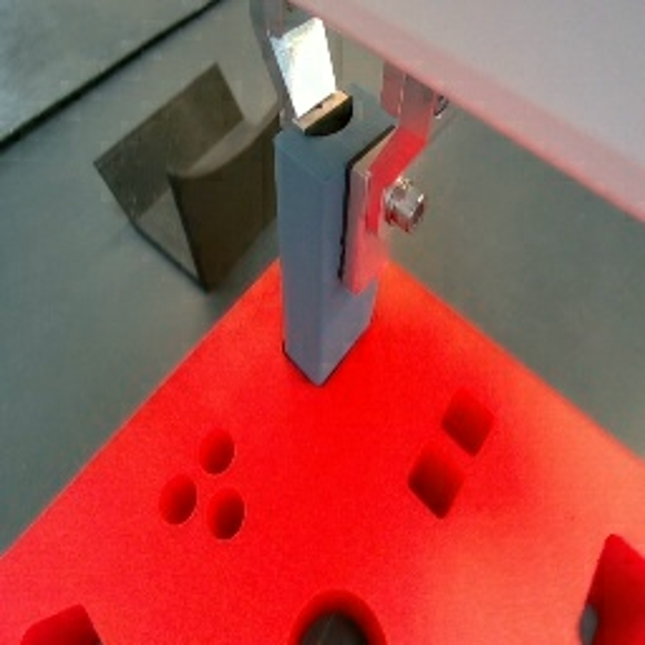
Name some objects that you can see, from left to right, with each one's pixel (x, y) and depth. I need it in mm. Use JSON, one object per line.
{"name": "dark gray plastic bracket", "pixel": [195, 177], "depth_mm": 213}
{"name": "red board with holes", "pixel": [434, 490], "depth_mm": 177}

